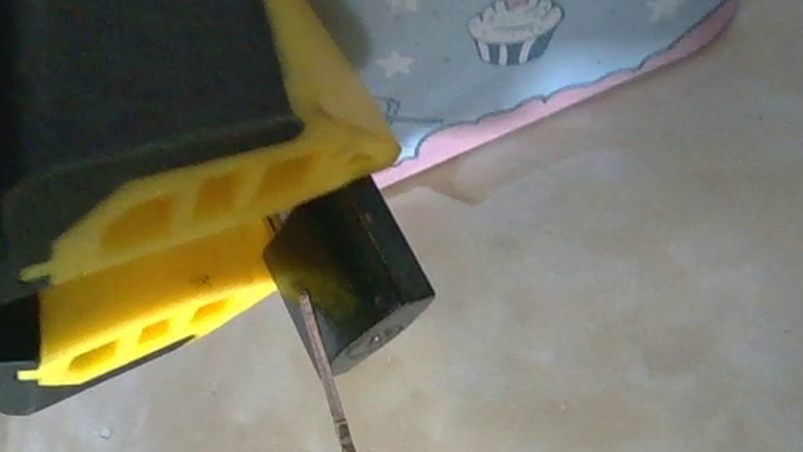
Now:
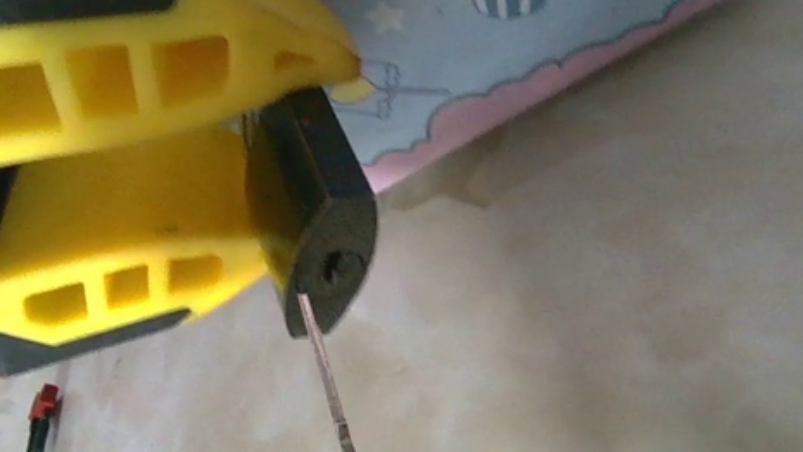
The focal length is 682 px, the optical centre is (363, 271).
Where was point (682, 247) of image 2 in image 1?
[673, 263]
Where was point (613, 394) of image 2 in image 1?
[607, 398]
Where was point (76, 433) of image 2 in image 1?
hidden
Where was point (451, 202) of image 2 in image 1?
[436, 195]
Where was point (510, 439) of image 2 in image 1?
[506, 435]
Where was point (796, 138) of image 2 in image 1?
[780, 169]
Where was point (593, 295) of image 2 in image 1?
[585, 302]
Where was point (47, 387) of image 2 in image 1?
out of view
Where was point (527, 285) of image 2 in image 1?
[519, 287]
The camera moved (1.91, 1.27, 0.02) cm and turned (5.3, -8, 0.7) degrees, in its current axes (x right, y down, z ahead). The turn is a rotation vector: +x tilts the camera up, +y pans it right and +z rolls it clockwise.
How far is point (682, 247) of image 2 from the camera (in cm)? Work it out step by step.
Match in image 1: (673, 263)
Lens distortion: small
With the camera's turn undone = (673, 263) rotated by (-5.3, 8, -0.7) degrees = (798, 323)
Shift in x = 798 − 682 = 116 px
Pixels from centre = 798 − 363 = 435 px
Depth = (focal length × move right − pixels from centre × move ahead) ÷ shift = (682 × 1.91 − 435 × 0.02) ÷ 116 = (1302.62 − 8.7) ÷ 116 = 1293.92 ÷ 116 = 11.2 cm
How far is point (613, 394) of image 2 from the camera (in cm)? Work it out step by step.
Match in image 1: (607, 398)
Lens distortion: small
With the camera's turn undone = (607, 398) rotated by (-5.3, 8, -0.7) degrees = (730, 471)
Shift in x = 730 − 613 = 117 px
Pixels from centre = 730 − 363 = 367 px
Depth = (focal length × move right − pixels from centre × move ahead) ÷ shift = (682 × 1.91 − 367 × 0.02) ÷ 117 = (1302.62 − 7.34) ÷ 117 = 1295.28 ÷ 117 = 11.1 cm
